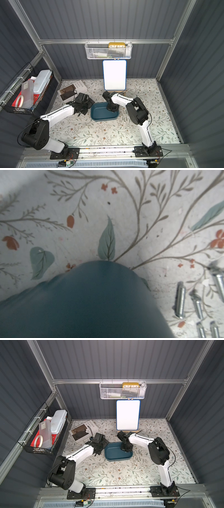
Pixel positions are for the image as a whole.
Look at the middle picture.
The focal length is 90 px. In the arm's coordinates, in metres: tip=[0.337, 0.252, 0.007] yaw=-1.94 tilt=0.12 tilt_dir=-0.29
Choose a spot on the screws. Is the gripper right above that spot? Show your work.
Screws: at (220, 286)
Spot straight below the gripper: (116, 303)
Offset right in the picture ≈ 0.094 m
Offset up in the picture ≈ 0.024 m
Picture right, in the arm's axes = (cos(yaw), sin(yaw)) = (cos(-1.94), sin(-1.94)) = (-0.361, -0.933)
Picture up, in the arm's axes = (-sin(yaw), cos(yaw)) = (0.933, -0.361)
Move = offset right × picture right + offset up × picture up = 0.094 × (-0.361, -0.933) + 0.024 × (0.933, -0.361) = (-0.012, -0.096) m
Target = tip + move = (0.337, 0.252) + (-0.012, -0.096) = (0.325, 0.156) m
Length of the move = √((-0.012)² + (-0.096)²) = 0.097 m
Lined up (within 0.02 m)? 0.097 ≥ 0.02, so no
